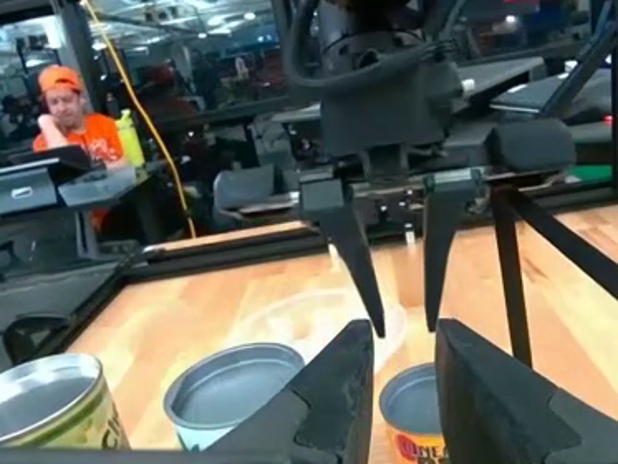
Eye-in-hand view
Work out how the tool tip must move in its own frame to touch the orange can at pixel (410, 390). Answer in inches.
It's 0.9 inches right, 4.9 inches down and 6.3 inches forward in the gripper's frame.
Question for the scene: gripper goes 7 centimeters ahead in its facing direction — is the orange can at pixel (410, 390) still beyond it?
Yes.
